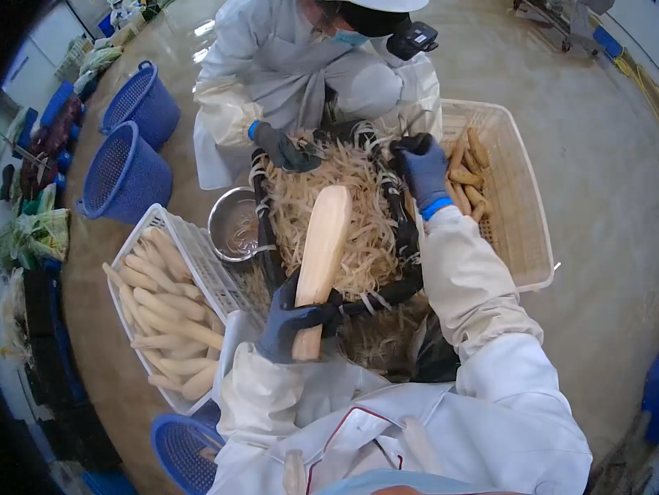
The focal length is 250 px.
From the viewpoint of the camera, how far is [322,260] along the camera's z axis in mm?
345

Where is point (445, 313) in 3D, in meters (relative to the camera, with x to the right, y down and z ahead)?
(0.162, 0.096, 0.325)

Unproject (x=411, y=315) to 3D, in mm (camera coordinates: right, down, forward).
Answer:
(288, 247, 850)

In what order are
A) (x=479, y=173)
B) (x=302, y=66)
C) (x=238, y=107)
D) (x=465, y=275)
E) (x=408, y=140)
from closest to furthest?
(x=465, y=275) < (x=408, y=140) < (x=238, y=107) < (x=302, y=66) < (x=479, y=173)

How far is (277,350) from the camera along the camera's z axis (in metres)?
0.32

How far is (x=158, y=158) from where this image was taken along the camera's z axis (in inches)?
41.44

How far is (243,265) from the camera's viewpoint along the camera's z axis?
942mm

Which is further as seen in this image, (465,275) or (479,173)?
(479,173)

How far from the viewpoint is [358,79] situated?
545 millimetres

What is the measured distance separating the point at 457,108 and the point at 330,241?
0.66 m

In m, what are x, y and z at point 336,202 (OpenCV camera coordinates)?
(0.010, -0.062, 0.345)

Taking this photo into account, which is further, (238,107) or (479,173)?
(479,173)

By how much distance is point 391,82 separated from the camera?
528 mm

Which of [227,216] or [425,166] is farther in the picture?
[227,216]

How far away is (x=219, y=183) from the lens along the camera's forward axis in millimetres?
661

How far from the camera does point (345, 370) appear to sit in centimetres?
57.5

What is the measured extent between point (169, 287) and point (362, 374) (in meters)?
0.58

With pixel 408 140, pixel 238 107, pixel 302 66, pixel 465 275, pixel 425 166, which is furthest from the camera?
pixel 302 66

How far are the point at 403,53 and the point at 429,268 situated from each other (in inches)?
13.65

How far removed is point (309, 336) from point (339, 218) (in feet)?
0.54

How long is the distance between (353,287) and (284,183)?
1.108ft

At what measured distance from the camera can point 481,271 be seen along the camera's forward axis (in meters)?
0.29

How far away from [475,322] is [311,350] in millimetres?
220
